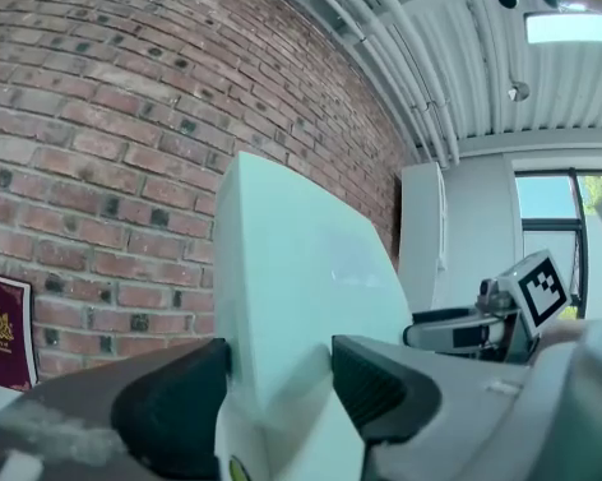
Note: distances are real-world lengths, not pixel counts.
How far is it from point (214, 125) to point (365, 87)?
1.218 metres

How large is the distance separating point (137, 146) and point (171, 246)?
238mm

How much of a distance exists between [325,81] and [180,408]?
1118mm

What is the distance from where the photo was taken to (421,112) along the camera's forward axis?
1.336 meters

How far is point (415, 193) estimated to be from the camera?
1.196 meters

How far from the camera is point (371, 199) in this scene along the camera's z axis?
3.416ft

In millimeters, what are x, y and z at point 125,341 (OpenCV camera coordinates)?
(-364, 219, 280)

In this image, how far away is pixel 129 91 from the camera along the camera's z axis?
26.3 cm

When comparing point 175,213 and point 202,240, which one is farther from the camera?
point 202,240

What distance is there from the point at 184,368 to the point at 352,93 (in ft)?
4.328

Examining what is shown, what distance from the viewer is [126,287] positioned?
0.960ft

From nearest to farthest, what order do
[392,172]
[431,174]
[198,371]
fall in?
1. [198,371]
2. [431,174]
3. [392,172]

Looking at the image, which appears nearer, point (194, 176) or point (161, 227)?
point (161, 227)

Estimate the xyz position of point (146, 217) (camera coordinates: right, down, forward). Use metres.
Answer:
(-0.321, -0.049, 0.323)

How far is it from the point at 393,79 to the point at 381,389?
1.764 meters

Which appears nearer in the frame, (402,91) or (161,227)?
(161,227)

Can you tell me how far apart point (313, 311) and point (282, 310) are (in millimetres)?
20

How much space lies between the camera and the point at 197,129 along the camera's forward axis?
15.38 inches

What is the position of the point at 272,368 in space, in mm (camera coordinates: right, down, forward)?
(-12, 60, 79)

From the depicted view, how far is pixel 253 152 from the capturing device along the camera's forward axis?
0.510 meters

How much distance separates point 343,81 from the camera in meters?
0.896

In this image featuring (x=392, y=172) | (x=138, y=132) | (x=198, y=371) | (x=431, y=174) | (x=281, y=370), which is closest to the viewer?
(x=198, y=371)

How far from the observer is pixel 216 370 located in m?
0.072
